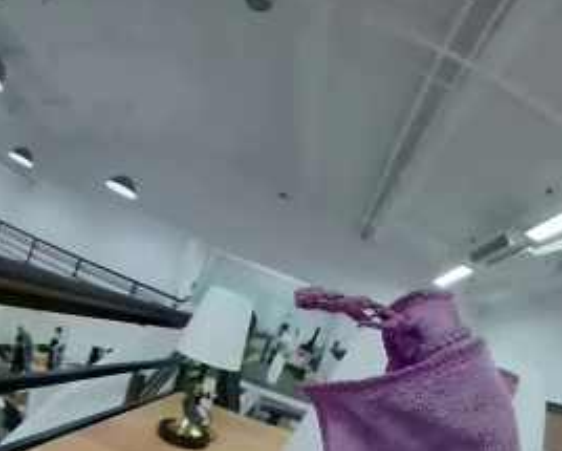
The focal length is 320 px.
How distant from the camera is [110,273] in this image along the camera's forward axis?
6.661m

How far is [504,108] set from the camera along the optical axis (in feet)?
7.901

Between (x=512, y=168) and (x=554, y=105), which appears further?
(x=512, y=168)

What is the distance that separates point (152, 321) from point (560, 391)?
14.624 feet

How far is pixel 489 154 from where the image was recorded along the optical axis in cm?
293.9

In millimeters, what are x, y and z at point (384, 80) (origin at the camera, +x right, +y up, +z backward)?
(937, 1495, -3141)

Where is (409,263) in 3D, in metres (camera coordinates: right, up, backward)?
(2.548, -0.676, -6.053)

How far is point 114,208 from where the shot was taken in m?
7.145

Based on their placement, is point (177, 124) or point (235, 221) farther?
point (235, 221)

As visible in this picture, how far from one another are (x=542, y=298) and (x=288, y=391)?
4.340 meters

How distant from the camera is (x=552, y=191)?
8.818 feet

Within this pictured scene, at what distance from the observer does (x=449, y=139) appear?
10.277ft

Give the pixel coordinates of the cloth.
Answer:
[418,401]

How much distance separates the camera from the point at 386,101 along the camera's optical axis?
3349mm

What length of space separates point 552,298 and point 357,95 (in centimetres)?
394.5

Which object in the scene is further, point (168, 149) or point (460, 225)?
point (168, 149)

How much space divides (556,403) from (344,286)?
4.395 m

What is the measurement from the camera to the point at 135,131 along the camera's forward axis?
21.760 feet
